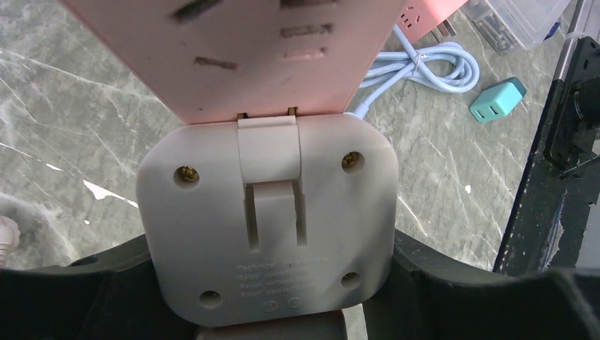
If this photo were rotated a quarter turn counterclockwise, would the plug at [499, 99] end up above or below the pink socket block at [230, 57]?
above
If this were one lens of a stereo pair, which would show the smaller disparity between left and right images: the pink socket block at [230, 57] or the plug?
the plug
Someone directly behind the camera, looking where it looks, wants to face the plug. Should they turn right or left?
right
First claim: the plug is nearer the camera than the pink socket block at [230, 57]. Second claim: the pink socket block at [230, 57] is nearer the camera than the plug. Which is false, the first claim or the second claim?
the first claim
